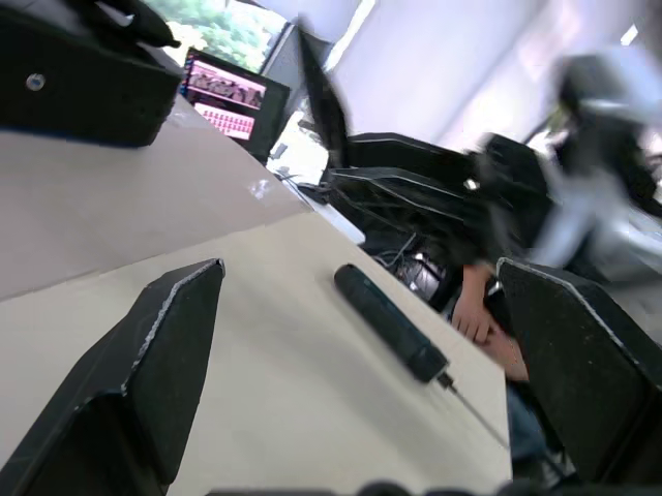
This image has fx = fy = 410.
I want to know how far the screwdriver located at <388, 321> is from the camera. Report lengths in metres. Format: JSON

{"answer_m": 0.453}

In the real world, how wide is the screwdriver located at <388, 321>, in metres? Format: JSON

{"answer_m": 0.036}

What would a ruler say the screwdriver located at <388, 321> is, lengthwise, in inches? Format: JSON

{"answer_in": 6.5}

